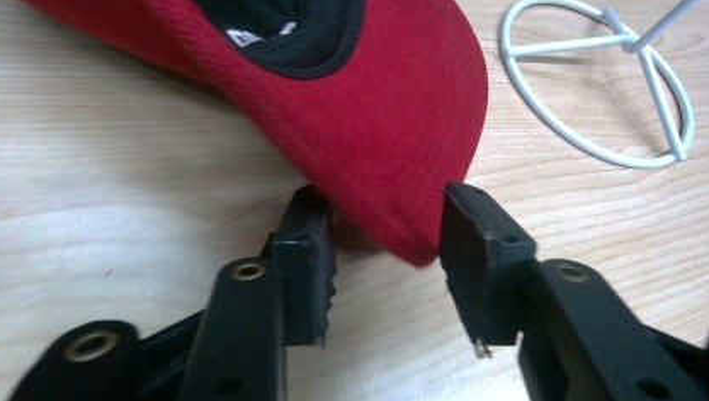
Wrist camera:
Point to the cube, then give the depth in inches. Not visible
What depth does the camera see the surface at (577, 43) at (inches)? Just the number. 9
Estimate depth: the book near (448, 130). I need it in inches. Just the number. No book visible
Camera distance of the brim near (402, 141) (inches)? Just the number. 6
